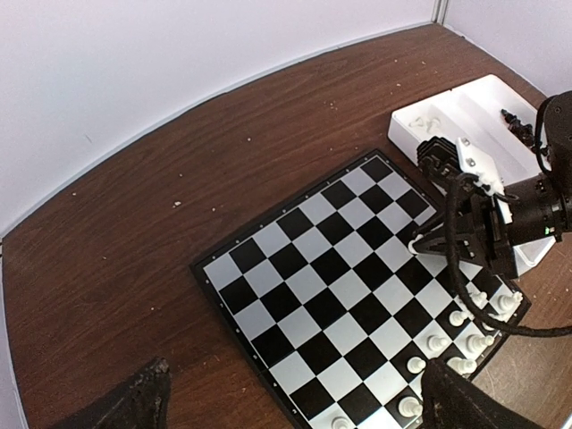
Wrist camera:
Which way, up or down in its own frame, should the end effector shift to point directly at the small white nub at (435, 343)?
Down
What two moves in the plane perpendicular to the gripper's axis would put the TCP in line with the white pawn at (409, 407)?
10.6 cm right; 16.4 cm down
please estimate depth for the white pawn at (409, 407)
23.0 cm
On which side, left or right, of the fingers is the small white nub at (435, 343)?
Right
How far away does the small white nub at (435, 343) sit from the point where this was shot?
25.1 cm
